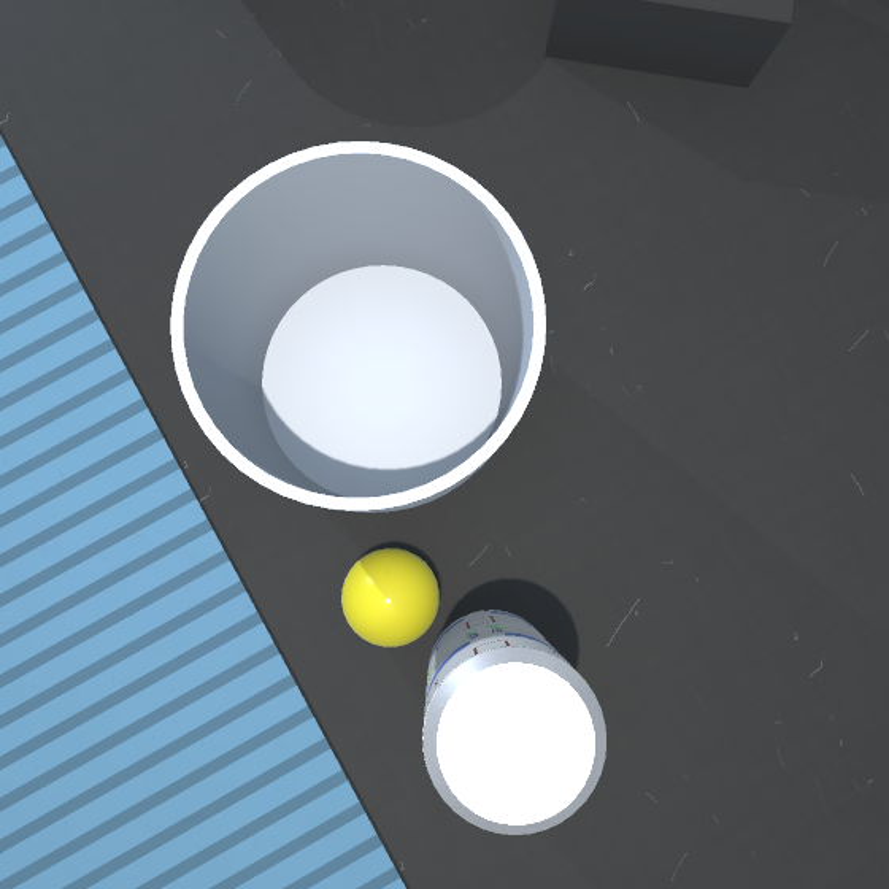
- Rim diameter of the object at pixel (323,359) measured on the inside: 107 mm
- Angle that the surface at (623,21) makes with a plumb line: 0°
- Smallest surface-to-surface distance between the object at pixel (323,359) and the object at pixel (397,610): 15 mm
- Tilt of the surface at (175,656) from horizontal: 0°
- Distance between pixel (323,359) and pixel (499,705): 189 mm
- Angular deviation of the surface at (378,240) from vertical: 2°
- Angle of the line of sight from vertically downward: 5°
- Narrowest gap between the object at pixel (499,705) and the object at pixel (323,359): 48 mm
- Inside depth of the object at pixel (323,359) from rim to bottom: 117 mm
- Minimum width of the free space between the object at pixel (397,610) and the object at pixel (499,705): 7 mm
